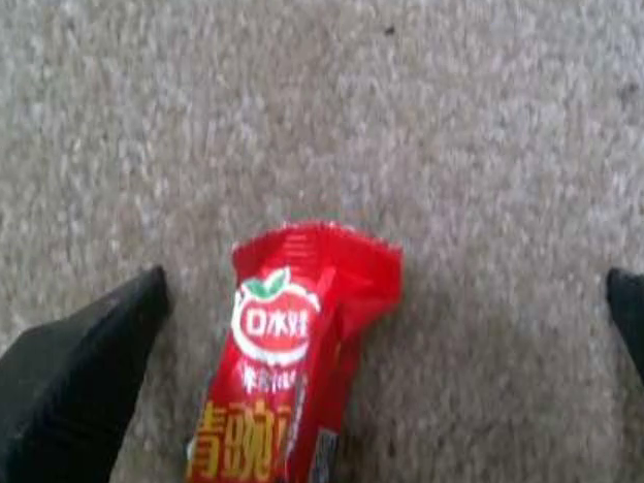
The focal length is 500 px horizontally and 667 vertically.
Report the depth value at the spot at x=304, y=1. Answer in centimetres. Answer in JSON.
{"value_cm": 14.0}

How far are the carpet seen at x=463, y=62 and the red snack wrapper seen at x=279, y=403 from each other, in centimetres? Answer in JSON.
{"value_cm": 8.3}

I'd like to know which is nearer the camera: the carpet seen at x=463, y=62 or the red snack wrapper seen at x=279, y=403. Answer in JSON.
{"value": "red snack wrapper"}

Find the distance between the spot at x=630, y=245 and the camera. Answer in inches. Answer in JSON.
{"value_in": 5.1}

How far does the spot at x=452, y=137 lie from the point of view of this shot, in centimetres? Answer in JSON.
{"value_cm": 13.4}

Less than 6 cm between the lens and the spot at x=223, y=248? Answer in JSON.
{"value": false}

